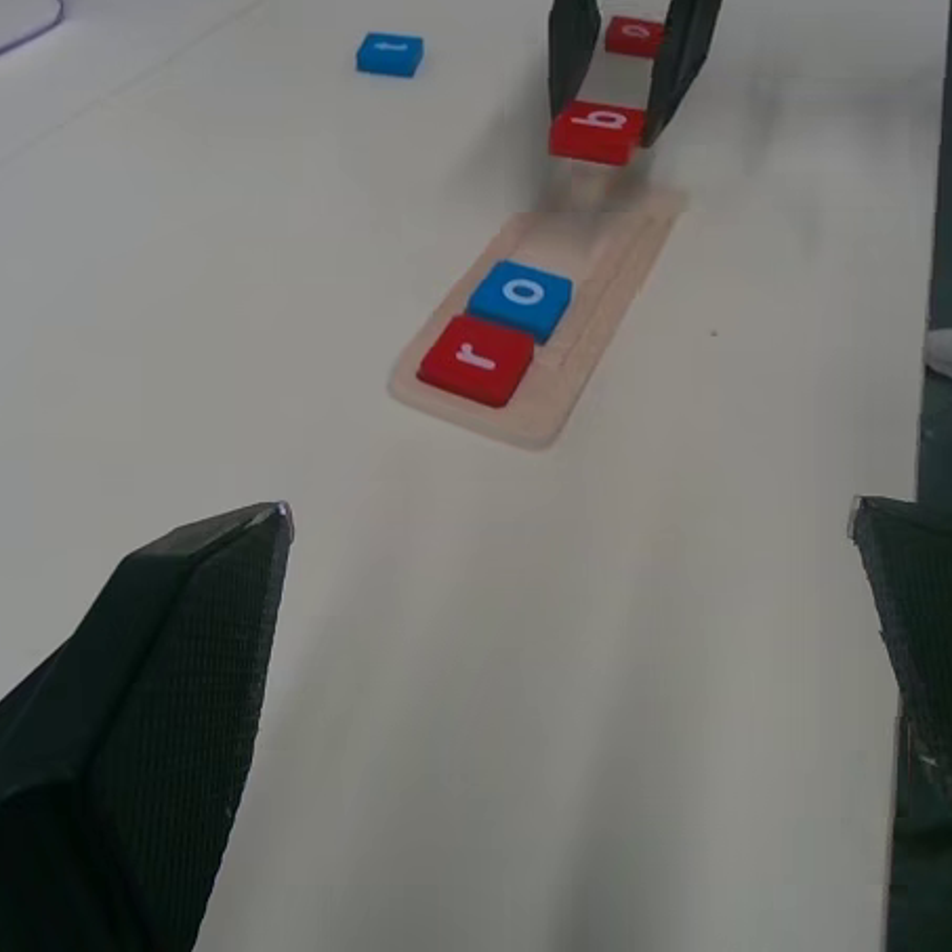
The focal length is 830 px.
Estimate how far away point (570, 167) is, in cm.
38.9
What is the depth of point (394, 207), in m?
0.363
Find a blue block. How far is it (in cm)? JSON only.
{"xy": [391, 51], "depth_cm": 45.1}
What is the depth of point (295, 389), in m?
0.286
